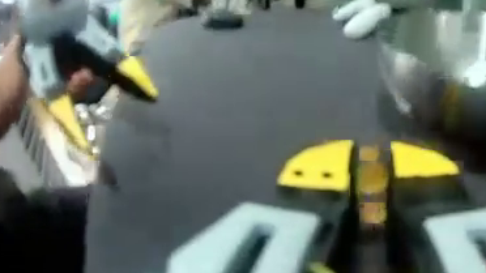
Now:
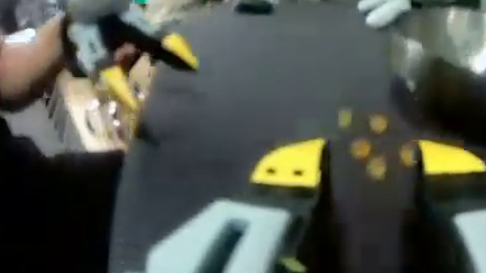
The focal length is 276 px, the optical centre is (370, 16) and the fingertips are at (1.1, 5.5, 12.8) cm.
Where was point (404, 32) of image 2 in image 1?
[391, 41]
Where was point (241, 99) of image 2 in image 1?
[214, 129]
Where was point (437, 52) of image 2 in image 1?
[431, 62]
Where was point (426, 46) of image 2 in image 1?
[419, 56]
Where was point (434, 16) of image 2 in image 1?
[426, 22]
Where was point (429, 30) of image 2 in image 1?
[421, 38]
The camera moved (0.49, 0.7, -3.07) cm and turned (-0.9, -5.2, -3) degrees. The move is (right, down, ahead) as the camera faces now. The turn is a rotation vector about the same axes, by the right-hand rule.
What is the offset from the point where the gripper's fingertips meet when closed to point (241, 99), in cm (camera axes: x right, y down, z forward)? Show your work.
Same point in image 1: (214, 129)
Lens distortion: too large to triangulate
Depth ≈ 26.4 cm
Right of the camera ≈ -13.9 cm
Down from the camera ≈ 8.9 cm
Offset = (right, down, depth) − fingertips = (-13.9, 8.9, 26.4) − (1.1, 5.5, 12.8) = (-15.0, 3.4, 13.6) cm
Is that point where the fingertips would close? no
